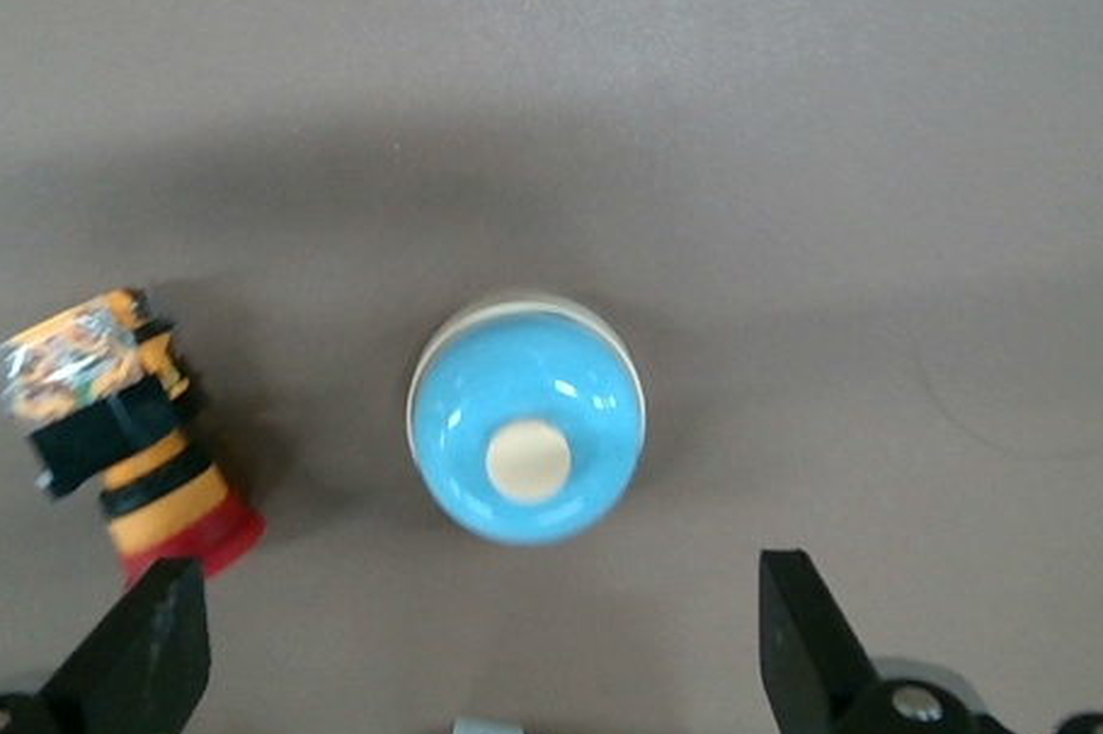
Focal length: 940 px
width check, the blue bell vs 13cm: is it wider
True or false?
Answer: false
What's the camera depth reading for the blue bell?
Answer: about 21.9cm
